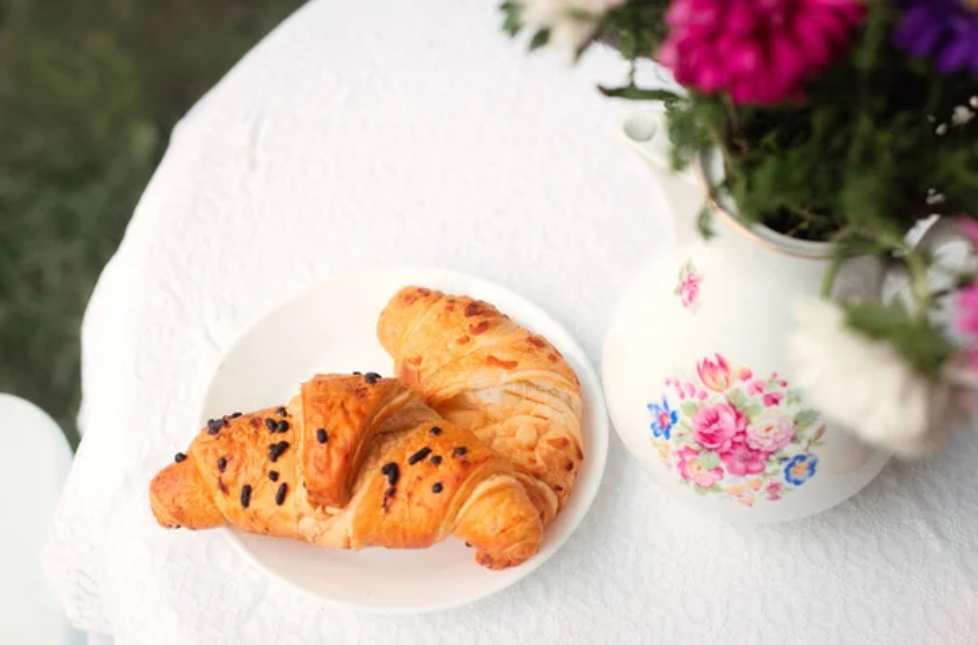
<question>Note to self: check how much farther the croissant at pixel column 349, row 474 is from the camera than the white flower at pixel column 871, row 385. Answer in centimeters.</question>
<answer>18.0 cm</answer>
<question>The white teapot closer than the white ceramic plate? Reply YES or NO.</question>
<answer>YES</answer>
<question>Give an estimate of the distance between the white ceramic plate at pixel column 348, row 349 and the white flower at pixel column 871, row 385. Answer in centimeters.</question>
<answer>34.7 cm</answer>
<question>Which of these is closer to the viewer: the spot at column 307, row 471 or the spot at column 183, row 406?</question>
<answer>the spot at column 307, row 471</answer>
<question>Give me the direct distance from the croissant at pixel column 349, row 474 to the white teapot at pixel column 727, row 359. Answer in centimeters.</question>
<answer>16.6 cm</answer>
